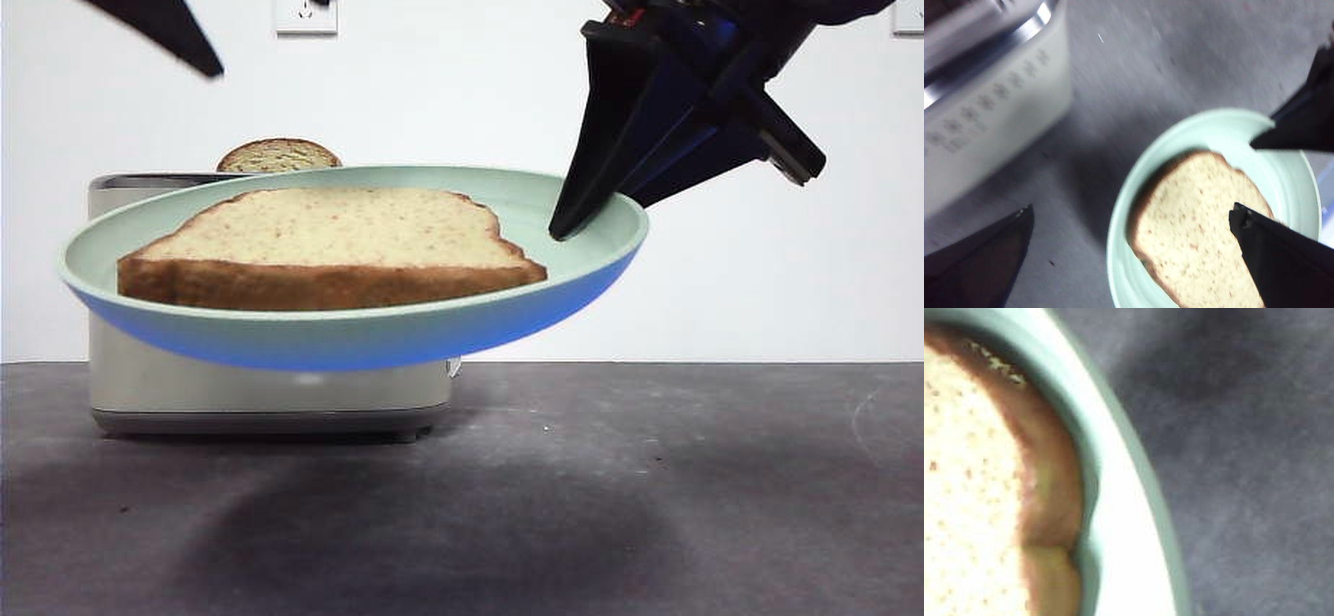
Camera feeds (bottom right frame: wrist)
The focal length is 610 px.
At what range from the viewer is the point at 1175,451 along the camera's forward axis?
0.934 feet

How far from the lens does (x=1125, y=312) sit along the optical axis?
0.316m

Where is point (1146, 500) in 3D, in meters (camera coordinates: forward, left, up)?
(0.109, -0.003, -0.007)

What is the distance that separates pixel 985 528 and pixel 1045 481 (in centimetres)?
2.2

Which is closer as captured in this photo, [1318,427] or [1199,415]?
[1318,427]

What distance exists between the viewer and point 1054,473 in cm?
15.4

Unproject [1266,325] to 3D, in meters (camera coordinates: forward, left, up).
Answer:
(0.274, -0.062, 0.061)

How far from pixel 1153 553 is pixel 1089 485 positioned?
0.168ft

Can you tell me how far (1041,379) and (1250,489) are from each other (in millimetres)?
129

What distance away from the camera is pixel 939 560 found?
16.9 centimetres

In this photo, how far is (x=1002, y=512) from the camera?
0.156 m

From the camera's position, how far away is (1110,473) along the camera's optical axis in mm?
149

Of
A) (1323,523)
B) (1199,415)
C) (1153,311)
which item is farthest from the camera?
(1153,311)

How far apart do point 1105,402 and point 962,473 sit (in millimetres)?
65

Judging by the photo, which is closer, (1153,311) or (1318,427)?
(1318,427)

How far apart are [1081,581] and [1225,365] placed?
0.153 m

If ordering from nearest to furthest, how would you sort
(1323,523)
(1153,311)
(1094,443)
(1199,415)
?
(1094,443), (1323,523), (1199,415), (1153,311)

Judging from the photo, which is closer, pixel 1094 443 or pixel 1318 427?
pixel 1094 443

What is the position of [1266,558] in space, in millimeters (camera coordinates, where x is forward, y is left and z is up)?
(251, -58, -41)

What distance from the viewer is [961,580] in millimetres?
165

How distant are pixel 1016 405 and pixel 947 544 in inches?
1.68

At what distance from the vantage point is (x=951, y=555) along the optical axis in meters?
0.167

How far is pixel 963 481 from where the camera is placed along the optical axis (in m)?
0.163
